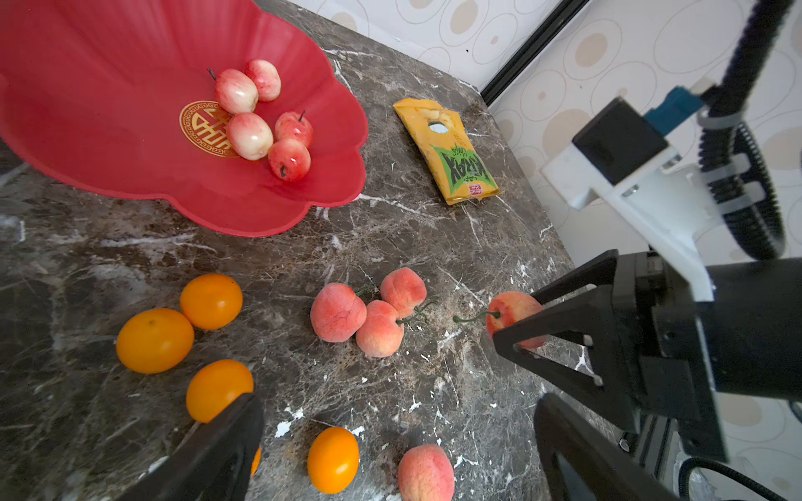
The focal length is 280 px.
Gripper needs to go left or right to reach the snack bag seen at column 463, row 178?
right
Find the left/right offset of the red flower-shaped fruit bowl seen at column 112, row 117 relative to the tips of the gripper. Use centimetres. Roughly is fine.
left by 21 cm
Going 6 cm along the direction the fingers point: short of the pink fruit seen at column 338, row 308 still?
yes
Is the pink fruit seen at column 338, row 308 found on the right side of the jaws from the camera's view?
no
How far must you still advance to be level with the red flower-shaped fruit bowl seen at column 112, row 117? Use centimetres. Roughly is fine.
16 cm
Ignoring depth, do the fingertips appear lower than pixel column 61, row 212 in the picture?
yes
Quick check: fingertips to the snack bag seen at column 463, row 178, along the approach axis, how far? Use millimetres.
378 mm
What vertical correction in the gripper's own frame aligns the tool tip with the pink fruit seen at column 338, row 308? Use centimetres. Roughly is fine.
down by 4 cm
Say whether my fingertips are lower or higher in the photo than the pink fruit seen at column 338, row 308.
lower
